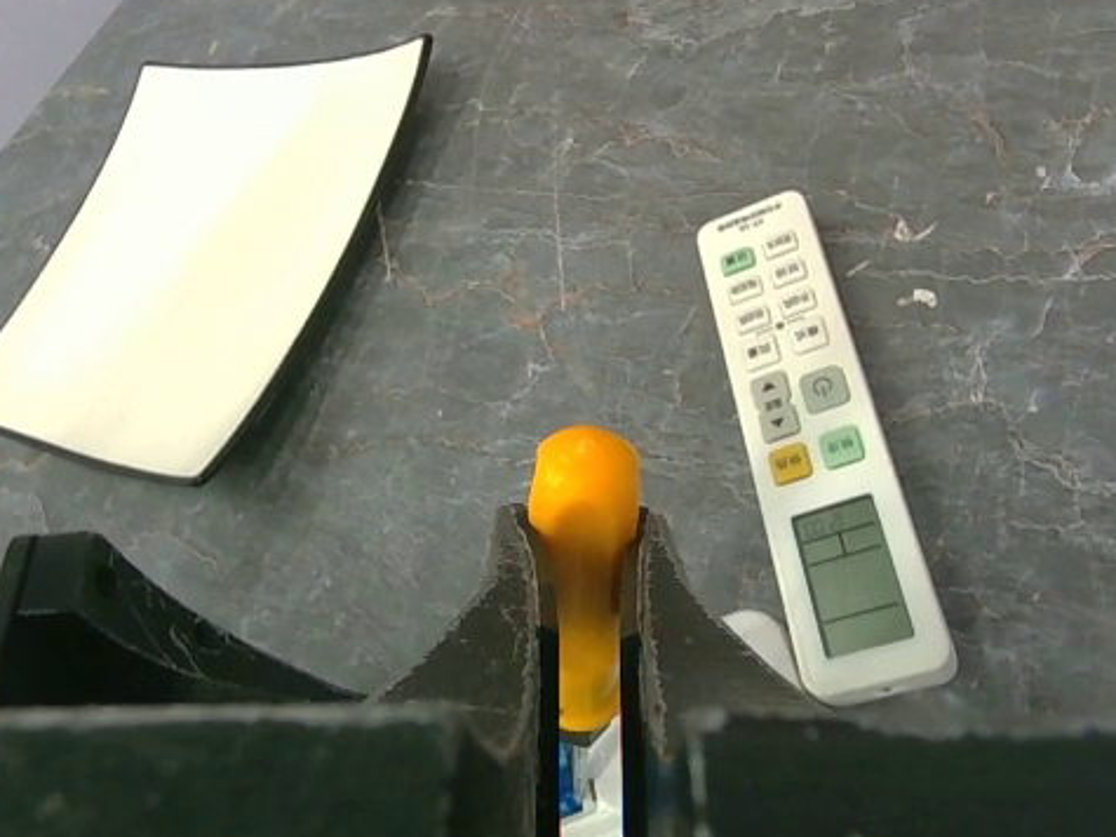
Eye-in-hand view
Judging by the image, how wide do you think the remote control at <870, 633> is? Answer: 3.5 centimetres
